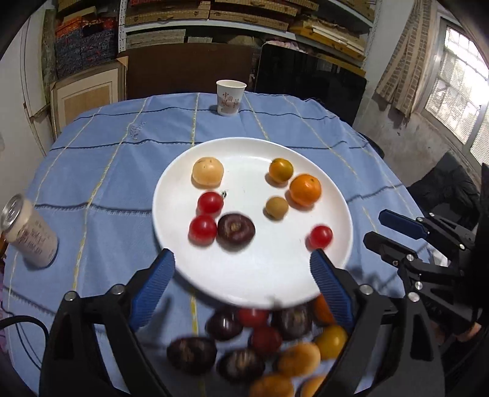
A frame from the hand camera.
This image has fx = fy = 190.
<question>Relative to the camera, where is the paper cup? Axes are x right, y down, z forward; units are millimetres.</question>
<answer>(-27, -253, 375)</answer>
